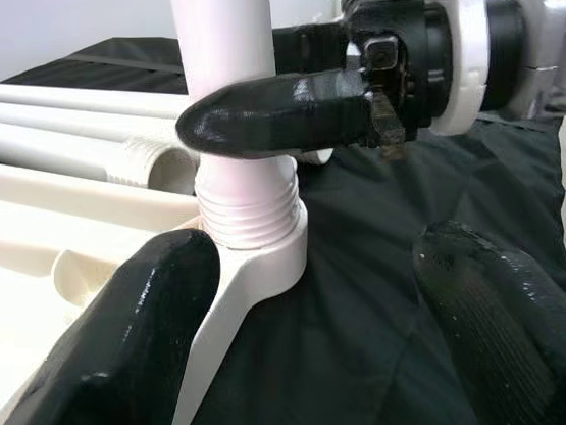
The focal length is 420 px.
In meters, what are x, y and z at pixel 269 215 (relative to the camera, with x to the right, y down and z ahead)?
(-0.006, 0.001, 0.193)

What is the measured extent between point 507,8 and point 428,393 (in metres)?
0.15

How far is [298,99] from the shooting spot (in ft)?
0.41

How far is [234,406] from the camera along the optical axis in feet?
0.57

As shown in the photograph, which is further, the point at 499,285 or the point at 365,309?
the point at 365,309

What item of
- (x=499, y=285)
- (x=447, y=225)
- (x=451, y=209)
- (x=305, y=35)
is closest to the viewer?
(x=499, y=285)

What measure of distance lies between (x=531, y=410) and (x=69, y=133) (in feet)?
1.13

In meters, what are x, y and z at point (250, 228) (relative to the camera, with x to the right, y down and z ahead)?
(-0.015, 0.007, 0.193)

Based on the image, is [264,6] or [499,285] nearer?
[499,285]

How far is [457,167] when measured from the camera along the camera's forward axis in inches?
12.12

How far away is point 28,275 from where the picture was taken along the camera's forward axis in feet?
0.72

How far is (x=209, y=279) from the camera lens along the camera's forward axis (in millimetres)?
94

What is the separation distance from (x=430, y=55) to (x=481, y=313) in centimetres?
10.1

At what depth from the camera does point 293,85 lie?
0.13m

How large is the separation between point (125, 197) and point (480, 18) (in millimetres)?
187

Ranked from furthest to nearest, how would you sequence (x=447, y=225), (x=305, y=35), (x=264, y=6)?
(x=305, y=35)
(x=264, y=6)
(x=447, y=225)

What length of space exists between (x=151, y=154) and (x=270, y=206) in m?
0.10

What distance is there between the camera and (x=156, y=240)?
0.09 m

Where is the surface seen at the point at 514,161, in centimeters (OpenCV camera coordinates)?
(17.3, -3.8, 31.0)

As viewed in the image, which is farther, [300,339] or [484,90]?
[300,339]

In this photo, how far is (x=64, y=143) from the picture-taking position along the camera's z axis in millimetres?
286

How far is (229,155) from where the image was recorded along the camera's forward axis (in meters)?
0.14

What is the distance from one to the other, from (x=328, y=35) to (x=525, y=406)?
17.7cm
